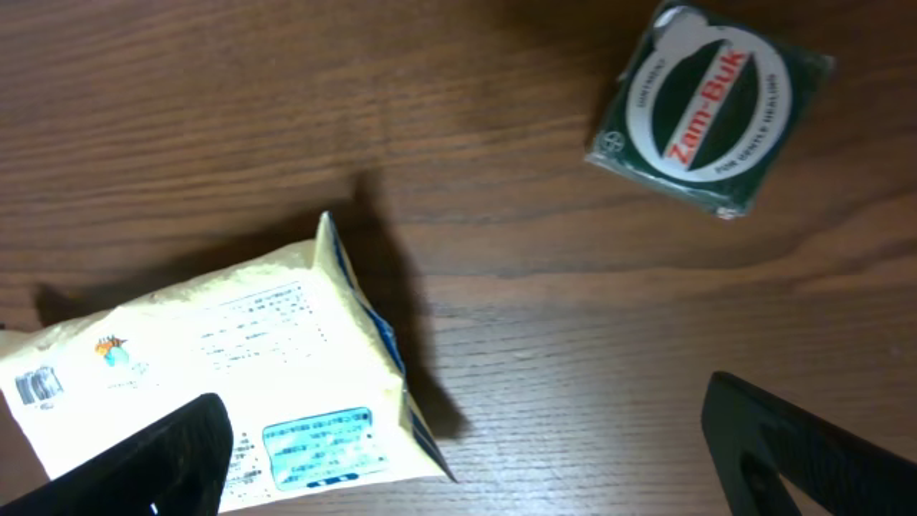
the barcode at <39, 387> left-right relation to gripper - left
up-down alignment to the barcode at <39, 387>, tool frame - 78 mm down
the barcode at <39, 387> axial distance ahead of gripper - 101 mm
